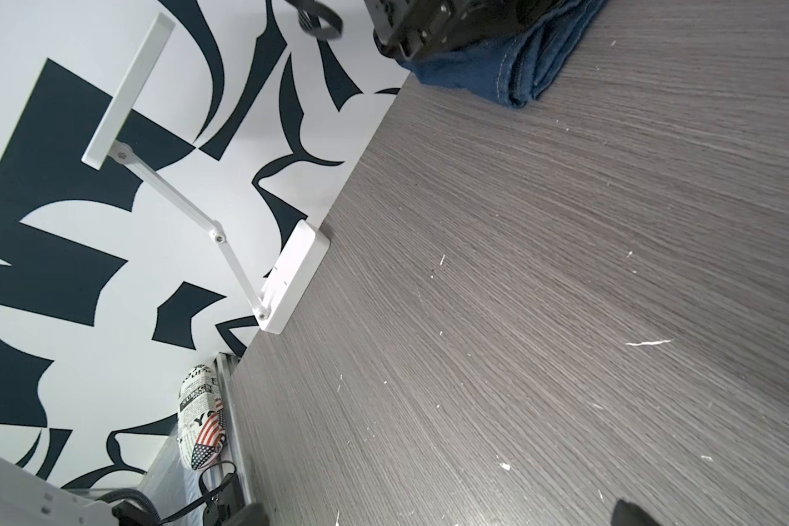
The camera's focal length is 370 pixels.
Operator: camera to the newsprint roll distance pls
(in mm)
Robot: 511 millimeters.
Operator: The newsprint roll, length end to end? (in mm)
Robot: 151 millimeters.
